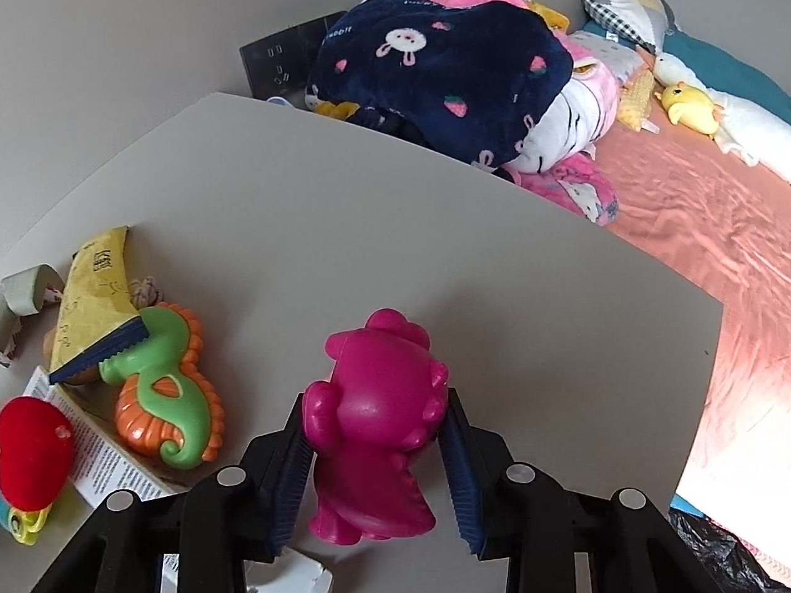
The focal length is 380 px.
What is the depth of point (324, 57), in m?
0.36
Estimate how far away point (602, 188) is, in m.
0.45
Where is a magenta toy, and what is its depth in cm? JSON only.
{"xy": [377, 419], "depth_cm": 9.0}
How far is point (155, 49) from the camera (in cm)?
26.4
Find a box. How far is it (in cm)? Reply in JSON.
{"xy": [108, 462], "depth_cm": 10.2}
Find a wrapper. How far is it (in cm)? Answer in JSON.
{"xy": [90, 300], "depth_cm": 12.4}
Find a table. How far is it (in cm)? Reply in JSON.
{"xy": [439, 263], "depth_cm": 17.1}
